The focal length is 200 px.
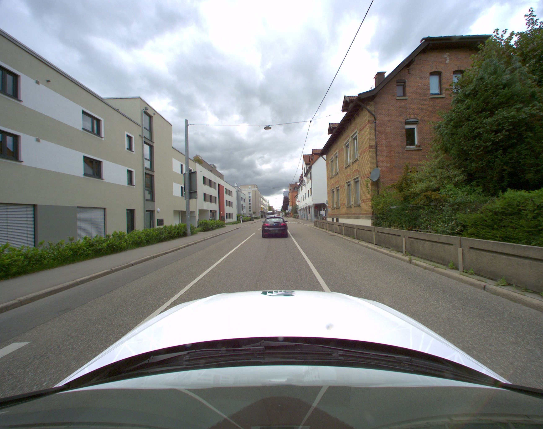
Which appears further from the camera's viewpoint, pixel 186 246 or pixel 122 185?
pixel 122 185

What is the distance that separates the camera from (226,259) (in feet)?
23.5

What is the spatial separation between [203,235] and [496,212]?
15.8 metres

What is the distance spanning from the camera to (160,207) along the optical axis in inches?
825

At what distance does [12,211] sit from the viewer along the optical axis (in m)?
9.31

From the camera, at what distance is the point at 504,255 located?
384 centimetres

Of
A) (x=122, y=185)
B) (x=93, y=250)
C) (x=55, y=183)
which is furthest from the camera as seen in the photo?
(x=122, y=185)

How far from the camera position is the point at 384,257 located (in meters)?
6.96

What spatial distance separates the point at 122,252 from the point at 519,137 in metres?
14.9

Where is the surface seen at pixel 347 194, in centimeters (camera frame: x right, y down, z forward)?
(625, -159, 1748)

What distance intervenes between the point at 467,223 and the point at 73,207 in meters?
18.7

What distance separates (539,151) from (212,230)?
22162mm

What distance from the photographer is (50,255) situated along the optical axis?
6542mm

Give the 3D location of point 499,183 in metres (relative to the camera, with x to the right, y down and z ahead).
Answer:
(9.18, -1.19, 8.32)

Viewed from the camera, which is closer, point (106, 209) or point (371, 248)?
point (371, 248)

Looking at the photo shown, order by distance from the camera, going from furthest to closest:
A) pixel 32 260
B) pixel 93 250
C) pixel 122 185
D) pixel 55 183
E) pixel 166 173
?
1. pixel 166 173
2. pixel 122 185
3. pixel 55 183
4. pixel 93 250
5. pixel 32 260

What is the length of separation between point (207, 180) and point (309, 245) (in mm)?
29307

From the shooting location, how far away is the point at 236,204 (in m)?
59.1

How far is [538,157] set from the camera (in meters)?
6.06

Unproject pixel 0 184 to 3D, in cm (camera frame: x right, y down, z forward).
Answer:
(-1194, -126, 885)

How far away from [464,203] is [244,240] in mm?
10385

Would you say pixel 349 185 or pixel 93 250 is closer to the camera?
pixel 93 250

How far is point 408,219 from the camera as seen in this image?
9.38 metres
